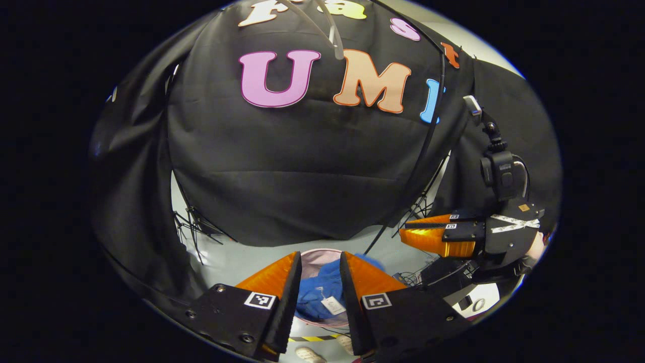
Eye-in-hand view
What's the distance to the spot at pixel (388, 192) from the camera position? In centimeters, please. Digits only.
77.3

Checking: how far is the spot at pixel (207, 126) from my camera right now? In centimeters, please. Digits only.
41.6

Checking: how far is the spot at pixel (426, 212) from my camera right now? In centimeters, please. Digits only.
81.8

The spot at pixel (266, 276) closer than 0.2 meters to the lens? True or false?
True

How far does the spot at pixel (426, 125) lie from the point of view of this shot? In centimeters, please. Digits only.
54.2

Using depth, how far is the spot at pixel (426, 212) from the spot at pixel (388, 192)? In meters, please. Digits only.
0.329

